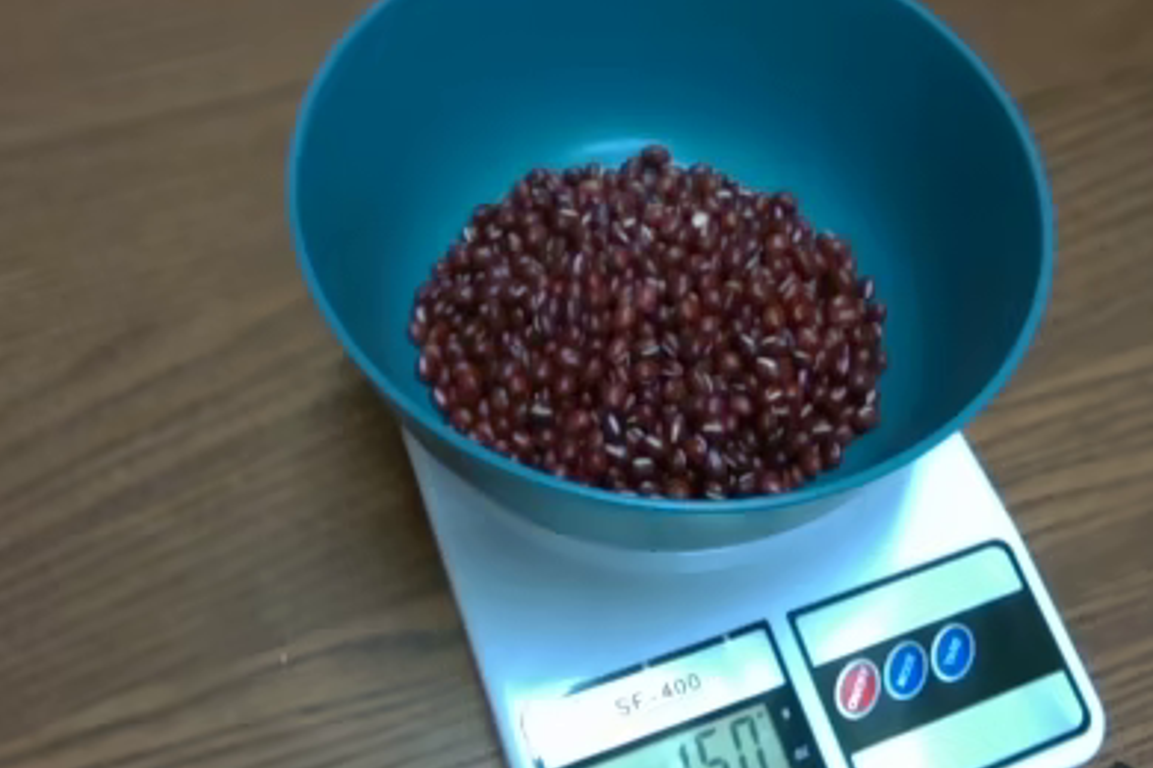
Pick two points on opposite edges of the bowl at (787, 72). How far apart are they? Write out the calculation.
True span: about 15.8 cm
Opposite edges: (300, 258), (1051, 258)
Apparent span = 1051 - 300 = 751 px
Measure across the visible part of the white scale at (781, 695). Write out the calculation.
True span: about 15.1 cm
Opposite edges: (492, 706), (1018, 537)
Apparent span = sqrt((1018 - 492)^2 + (706 - 537)^2) = 552 px
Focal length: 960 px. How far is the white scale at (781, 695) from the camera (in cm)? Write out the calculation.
Distance from the camera = focal length * true span / apparent span = 960 * 15.1 / 552 = 26.3 cm
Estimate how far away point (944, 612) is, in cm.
25.8
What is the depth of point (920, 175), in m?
0.25
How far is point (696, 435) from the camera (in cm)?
23.3
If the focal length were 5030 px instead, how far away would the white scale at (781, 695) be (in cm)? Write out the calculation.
Distance from the camera = focal length * true span / apparent span = 5030 * 15.1 / 552 = 137.6 cm
